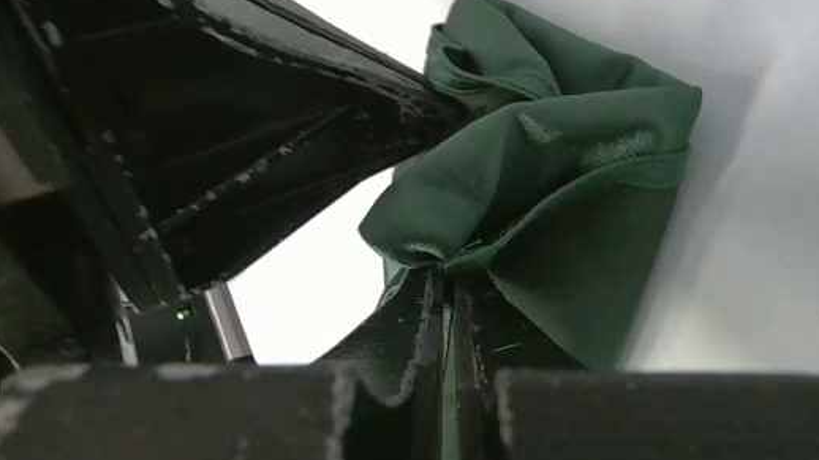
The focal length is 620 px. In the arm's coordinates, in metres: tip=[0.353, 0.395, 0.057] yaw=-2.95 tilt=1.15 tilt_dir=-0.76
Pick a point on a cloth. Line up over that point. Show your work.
Cloth: at (576, 180)
Spot straight below the gripper: (451, 254)
Offset right in the image ≈ 0.030 m
Offset up in the image ≈ 0.018 m
Image right, in the arm's axes = (cos(yaw), sin(yaw)) = (cos(-2.95), sin(-2.95)) = (-0.982, -0.190)
Image up, in the arm's axes = (-sin(yaw), cos(yaw)) = (0.190, -0.982)
Move = offset right × image right + offset up × image up = 0.030 × (-0.982, -0.190) + 0.018 × (0.190, -0.982) = (-0.026, -0.023) m
Goal = tip + move = (0.353, 0.395) + (-0.026, -0.023) = (0.327, 0.372) m
Length of the move = √((-0.026)² + (-0.023)²) = 0.035 m
Lined up before moving (within 0.02 m)? 0.035 ≥ 0.02, so no
